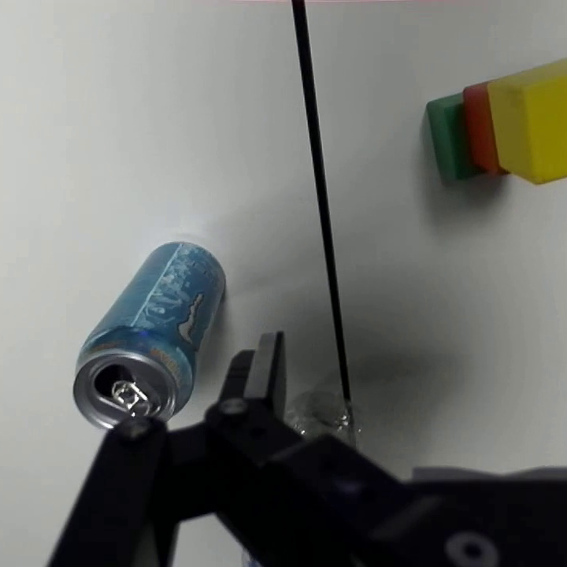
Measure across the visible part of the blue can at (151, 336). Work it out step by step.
True size ≈ 5.7 cm
Edges: (100, 320), (198, 352)
Size in pixels = √((198 − 100)² + (352 − 320)²) = 103 px
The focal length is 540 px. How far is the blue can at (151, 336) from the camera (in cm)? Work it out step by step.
Distance = focal length × true size ÷ size in pixels = 540 × 5.7 ÷ 103 = 29.9 cm
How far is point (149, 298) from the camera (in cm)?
32.6
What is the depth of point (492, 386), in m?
0.496
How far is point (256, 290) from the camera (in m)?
0.448
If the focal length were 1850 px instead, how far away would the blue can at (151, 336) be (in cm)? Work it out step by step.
Distance = focal length × true size ÷ size in pixels = 1850 × 5.7 ÷ 103 = 102.4 cm
